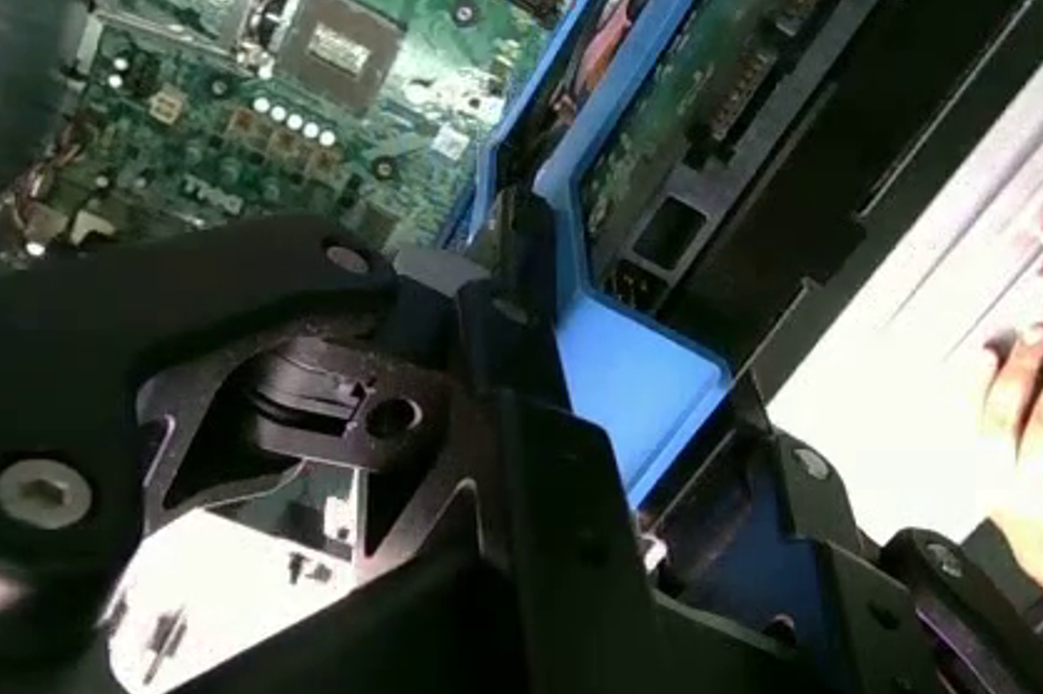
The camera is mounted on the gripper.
Please work out how wide the processor chip seen at <340, 51> is.
About 4.2 centimeters.

Estimate the distance between the camera and the processor chip seen at <340, 51>.
About 39.9 centimeters.

